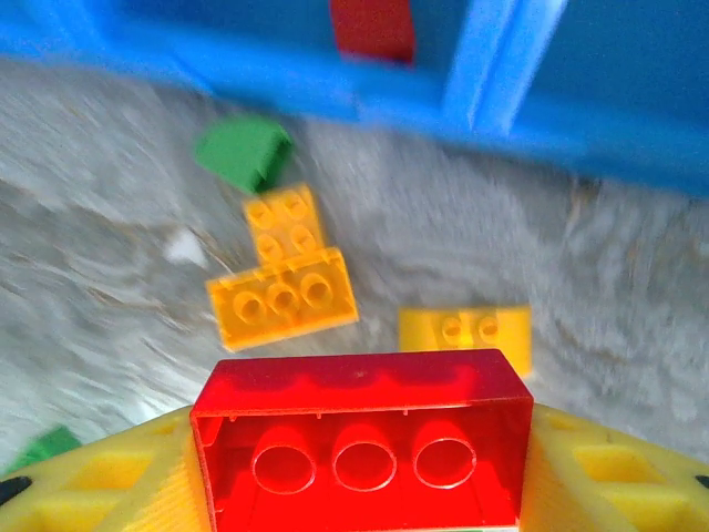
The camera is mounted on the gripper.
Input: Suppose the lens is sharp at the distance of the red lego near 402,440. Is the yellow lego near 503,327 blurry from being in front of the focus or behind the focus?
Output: Behind the focus.
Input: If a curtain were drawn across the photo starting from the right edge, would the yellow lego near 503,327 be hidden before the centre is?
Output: Yes.
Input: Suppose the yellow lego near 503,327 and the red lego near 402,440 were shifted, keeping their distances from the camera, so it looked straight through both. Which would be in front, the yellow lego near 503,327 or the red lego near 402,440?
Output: The red lego.
